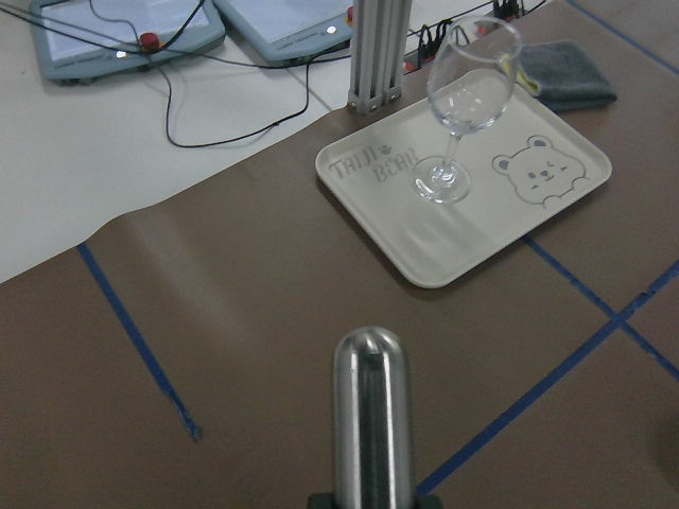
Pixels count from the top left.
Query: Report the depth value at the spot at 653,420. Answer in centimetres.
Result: 45.3 cm.
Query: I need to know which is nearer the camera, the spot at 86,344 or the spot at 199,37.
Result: The spot at 86,344.
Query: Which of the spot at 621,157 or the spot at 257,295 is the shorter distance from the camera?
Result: The spot at 257,295.
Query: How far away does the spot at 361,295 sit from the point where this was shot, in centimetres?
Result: 50.4 cm.
